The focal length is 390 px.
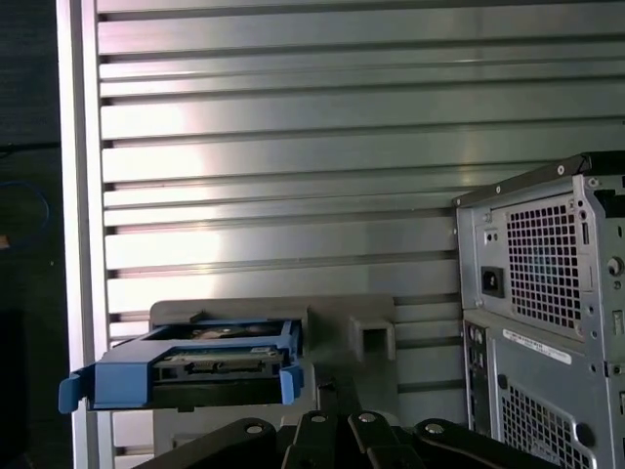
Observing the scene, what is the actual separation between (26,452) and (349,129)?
1.349 metres

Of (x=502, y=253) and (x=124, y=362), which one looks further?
(x=502, y=253)

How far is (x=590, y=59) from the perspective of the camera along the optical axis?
0.367m

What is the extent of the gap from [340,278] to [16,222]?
122.7 centimetres

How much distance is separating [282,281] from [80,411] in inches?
8.51

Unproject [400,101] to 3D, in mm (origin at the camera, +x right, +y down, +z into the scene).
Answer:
(82, -129, 360)

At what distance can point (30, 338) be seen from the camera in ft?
3.722

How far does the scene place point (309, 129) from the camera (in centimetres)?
35.7

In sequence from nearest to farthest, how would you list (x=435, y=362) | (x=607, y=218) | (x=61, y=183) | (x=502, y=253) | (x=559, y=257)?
(x=607, y=218), (x=559, y=257), (x=502, y=253), (x=435, y=362), (x=61, y=183)

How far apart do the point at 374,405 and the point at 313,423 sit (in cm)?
26.3

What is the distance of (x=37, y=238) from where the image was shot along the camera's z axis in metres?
1.154

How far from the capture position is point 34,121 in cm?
118.9

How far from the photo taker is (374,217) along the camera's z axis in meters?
0.356

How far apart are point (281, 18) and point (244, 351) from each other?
0.999 feet

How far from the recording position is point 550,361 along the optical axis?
0.223 metres

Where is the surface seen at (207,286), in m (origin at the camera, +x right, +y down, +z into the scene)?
(-0.095, 0.043, 0.350)

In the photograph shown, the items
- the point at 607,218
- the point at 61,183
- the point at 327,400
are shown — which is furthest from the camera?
the point at 61,183

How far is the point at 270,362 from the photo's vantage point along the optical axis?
0.197 metres

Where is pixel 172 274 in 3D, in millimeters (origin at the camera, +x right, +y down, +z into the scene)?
(-128, 32, 350)

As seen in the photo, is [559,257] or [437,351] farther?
[437,351]

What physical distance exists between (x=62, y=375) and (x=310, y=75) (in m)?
1.206

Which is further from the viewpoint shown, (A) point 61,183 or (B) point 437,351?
(A) point 61,183

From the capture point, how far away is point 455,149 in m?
0.360
